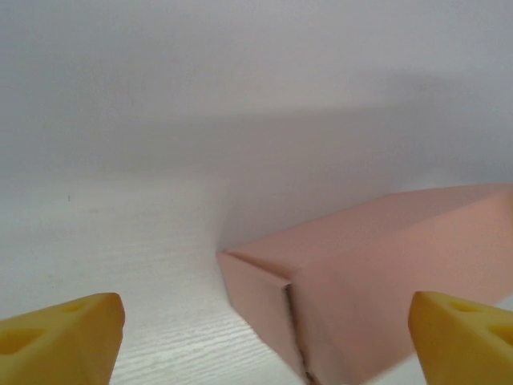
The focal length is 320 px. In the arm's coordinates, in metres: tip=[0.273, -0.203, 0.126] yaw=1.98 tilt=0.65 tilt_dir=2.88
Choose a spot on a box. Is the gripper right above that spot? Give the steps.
Box: at (377, 289)
Spot straight below the gripper: (184, 255)
Gap right in the image: about 0.049 m
Gap up in the image: about 0.000 m
Image right, in the arm's axes = (cos(yaw), sin(yaw)) = (cos(1.98), sin(1.98)) = (-0.398, 0.917)
Image up, in the arm's axes = (-sin(yaw), cos(yaw)) = (-0.917, -0.398)
Move = gap right * image right + gap up * image up = 0.049 * (-0.398, 0.917) + 0.000 * (-0.917, -0.398) = (-0.020, 0.045) m
New position = tip + move = (0.273, -0.203) + (-0.020, 0.045) = (0.253, -0.158) m
Distance to move = sqrt((-0.020)^2 + 0.045^2) = 0.049 m
Lined up (within 0.02 m)? 0.049 >= 0.02, so no
